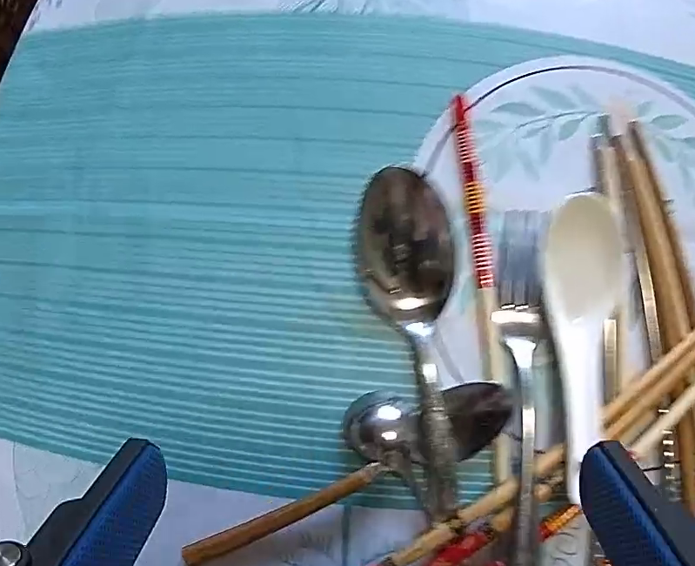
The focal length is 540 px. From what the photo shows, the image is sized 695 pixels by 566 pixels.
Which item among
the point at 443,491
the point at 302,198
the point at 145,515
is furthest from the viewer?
the point at 302,198

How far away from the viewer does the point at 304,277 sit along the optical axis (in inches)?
9.10

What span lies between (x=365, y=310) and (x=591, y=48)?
192mm

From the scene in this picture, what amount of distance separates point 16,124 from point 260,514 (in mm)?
254

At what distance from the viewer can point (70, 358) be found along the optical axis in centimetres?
22.8

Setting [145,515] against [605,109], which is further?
[605,109]

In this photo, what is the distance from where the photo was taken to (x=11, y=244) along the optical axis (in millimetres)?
244

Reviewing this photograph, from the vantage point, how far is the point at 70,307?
23.4 cm

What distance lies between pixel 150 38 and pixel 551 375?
0.899 ft

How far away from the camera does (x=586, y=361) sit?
206 millimetres

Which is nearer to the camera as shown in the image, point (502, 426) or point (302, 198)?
point (502, 426)

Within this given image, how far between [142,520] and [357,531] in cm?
12.5

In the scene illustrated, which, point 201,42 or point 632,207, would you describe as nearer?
point 632,207

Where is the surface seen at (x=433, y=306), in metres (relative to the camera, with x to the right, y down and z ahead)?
(0.035, 0.010, 0.215)

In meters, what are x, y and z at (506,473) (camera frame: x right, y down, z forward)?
(0.065, 0.078, 0.203)

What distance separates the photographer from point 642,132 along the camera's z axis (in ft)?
0.788

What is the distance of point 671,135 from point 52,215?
1.074ft

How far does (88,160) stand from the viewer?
0.252 meters

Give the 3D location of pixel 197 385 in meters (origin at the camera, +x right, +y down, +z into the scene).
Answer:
(-0.065, 0.044, 0.223)

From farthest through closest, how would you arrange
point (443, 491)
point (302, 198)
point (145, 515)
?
1. point (302, 198)
2. point (443, 491)
3. point (145, 515)

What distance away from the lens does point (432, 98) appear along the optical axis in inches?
9.81

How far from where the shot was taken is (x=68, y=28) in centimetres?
27.8

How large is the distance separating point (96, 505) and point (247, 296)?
0.486 feet
